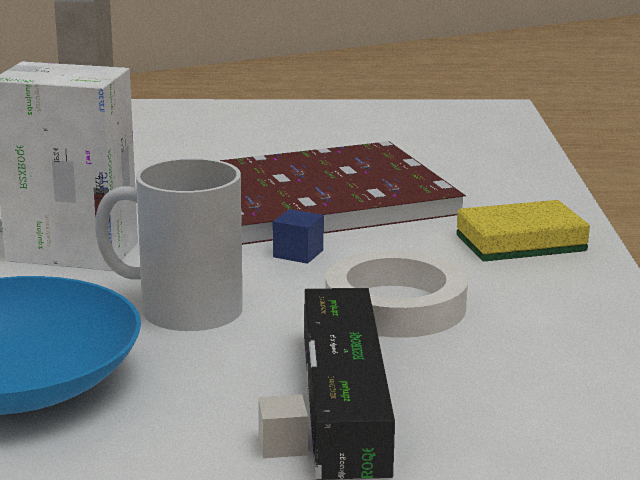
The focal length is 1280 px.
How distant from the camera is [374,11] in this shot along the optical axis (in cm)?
487.4

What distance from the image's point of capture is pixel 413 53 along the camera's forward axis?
189.18 inches

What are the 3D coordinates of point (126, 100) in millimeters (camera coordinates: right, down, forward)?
(-157, -113, 1036)

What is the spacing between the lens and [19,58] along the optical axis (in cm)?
429.9

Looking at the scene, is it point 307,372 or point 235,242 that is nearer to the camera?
point 307,372

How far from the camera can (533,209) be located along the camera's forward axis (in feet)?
3.635

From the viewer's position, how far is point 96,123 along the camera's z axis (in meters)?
0.993

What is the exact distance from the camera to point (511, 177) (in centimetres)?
126.0

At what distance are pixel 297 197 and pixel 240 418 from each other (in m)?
0.361

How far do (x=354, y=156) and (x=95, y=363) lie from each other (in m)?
0.459

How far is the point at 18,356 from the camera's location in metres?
0.891

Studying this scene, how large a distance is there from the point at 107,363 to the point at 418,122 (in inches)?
27.49

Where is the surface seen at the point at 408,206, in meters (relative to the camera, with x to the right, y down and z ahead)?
(0.079, -0.030, 1.142)

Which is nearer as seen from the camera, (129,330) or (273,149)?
(129,330)

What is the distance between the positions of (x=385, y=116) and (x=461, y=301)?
53.1cm

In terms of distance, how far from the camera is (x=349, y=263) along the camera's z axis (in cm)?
99.8
